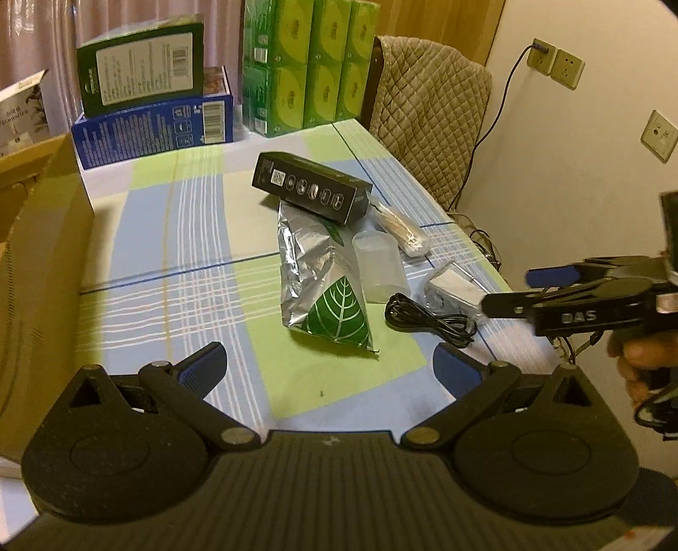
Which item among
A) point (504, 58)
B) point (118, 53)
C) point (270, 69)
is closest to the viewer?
point (118, 53)

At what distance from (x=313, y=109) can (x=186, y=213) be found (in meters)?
0.328

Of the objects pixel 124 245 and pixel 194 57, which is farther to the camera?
pixel 194 57

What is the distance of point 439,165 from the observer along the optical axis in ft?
2.865

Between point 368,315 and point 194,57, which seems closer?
point 368,315

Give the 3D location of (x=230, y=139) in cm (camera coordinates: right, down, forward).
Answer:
(-17.2, -22.0, 49.0)

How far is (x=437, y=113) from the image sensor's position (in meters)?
0.749

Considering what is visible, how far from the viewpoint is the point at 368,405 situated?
0.246 m

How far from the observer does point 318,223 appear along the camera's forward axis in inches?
12.97

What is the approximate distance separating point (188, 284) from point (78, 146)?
1.151 ft

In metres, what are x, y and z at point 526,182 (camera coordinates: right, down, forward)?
(0.556, -0.243, 0.752)

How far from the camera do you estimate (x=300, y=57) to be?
0.445 metres

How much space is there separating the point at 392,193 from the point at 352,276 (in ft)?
0.699

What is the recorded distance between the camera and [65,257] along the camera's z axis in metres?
0.236

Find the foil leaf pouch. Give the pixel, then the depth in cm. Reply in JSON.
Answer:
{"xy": [324, 293], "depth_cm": 26.8}

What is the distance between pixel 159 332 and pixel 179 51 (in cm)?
38.8

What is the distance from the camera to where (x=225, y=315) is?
285 millimetres

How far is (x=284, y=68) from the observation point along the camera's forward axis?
1.448ft
